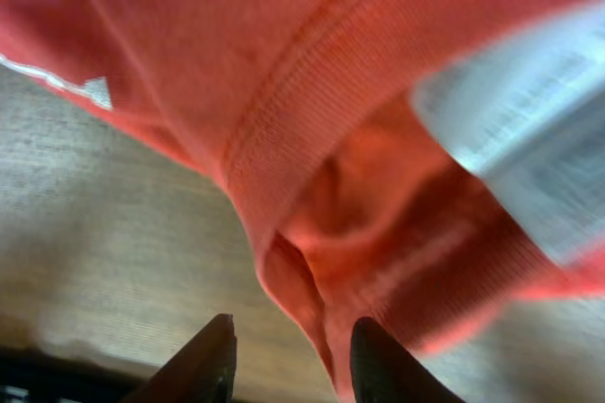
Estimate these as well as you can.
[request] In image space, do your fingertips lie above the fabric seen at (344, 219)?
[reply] no
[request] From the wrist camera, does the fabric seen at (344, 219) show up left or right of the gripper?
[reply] right
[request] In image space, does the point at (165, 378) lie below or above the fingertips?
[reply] below
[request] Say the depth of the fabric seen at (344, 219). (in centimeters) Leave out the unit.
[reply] 14.5
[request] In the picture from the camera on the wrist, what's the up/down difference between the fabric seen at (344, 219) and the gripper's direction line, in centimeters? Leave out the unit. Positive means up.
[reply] 0.4
